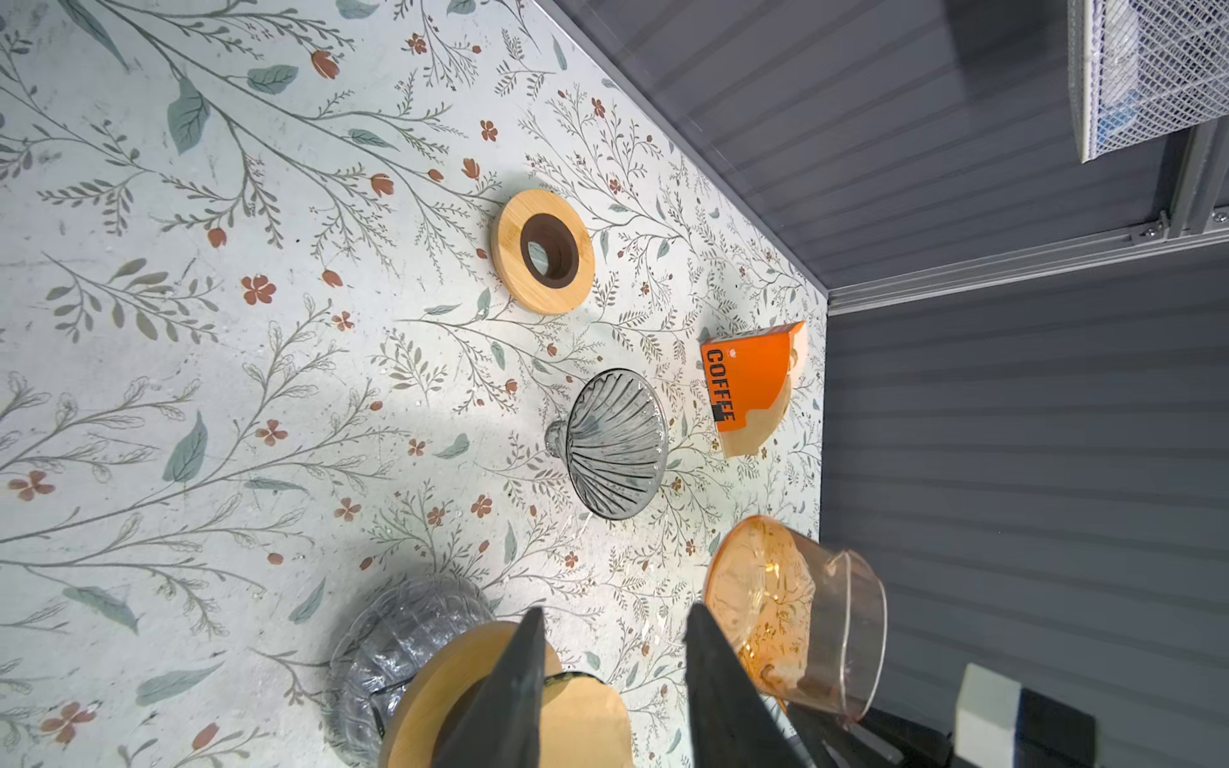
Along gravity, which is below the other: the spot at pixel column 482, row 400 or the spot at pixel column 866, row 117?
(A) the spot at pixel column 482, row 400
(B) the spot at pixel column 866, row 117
(A)
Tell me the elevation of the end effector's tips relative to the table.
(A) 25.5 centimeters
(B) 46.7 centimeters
(A)
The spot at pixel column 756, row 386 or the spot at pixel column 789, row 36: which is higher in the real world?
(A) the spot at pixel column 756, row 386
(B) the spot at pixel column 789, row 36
(B)
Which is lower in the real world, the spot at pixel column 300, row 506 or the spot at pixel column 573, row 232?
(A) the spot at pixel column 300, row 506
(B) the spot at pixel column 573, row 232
(A)
